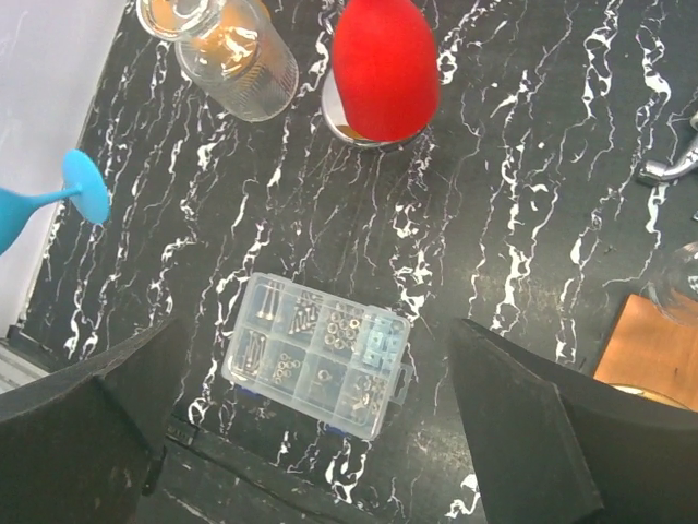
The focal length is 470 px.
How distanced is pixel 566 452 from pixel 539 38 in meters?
0.573

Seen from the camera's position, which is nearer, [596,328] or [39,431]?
[39,431]

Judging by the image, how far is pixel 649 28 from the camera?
510 mm

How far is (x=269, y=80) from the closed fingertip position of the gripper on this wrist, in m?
0.247

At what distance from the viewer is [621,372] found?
0.452m

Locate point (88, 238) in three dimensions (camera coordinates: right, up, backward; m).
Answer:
(-0.412, 0.037, -0.721)

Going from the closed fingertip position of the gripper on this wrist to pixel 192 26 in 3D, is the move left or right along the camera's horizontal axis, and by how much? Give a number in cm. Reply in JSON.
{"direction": "left", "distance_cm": 8.2}

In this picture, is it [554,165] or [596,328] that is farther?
[554,165]

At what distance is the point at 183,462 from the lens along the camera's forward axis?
610 millimetres

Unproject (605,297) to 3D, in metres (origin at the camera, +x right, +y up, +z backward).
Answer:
(0.255, -0.036, -0.484)

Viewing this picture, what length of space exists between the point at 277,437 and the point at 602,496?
1.798 feet

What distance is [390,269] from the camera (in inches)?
21.99

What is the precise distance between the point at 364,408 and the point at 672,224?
35.5 cm

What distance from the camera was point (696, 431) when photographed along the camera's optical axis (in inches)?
2.11

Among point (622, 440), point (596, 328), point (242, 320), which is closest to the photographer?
point (622, 440)

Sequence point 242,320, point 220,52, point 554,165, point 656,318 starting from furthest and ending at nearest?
1. point 242,320
2. point 554,165
3. point 656,318
4. point 220,52

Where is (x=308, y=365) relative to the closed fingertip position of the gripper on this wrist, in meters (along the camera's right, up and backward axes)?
(-0.037, -0.097, -0.390)

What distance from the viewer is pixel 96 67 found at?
0.799 m

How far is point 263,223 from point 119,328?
0.900 ft

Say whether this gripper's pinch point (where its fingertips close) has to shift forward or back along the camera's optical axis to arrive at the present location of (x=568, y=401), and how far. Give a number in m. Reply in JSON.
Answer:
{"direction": "back", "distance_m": 0.066}

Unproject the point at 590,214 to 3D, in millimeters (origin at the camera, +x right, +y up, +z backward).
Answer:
(248, 49, -500)

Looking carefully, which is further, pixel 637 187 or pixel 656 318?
pixel 637 187

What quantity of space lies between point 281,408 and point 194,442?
14.0cm

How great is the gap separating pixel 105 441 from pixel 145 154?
2.299ft

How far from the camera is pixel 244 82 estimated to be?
0.320m

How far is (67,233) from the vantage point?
29.12 inches

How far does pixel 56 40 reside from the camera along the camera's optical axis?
744 mm
